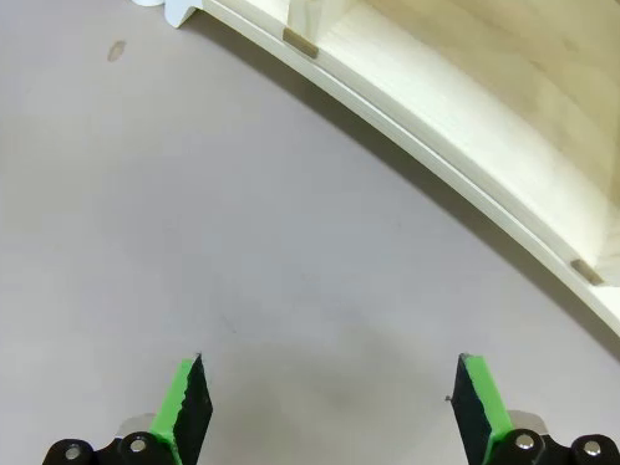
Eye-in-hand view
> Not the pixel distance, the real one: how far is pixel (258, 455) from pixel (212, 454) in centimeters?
roughly 2.6 centimeters
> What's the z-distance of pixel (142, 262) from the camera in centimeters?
roughly 24.7 centimeters
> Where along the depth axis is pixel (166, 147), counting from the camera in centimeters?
roughly 26.0 centimeters
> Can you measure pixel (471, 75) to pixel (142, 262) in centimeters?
roughly 20.5 centimeters
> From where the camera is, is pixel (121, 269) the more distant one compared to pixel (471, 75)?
yes
